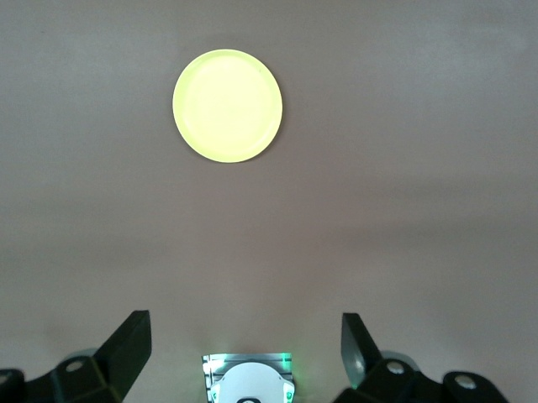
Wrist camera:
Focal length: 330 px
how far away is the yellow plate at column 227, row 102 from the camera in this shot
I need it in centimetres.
56.0 cm
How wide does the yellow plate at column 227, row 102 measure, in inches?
7.3 in
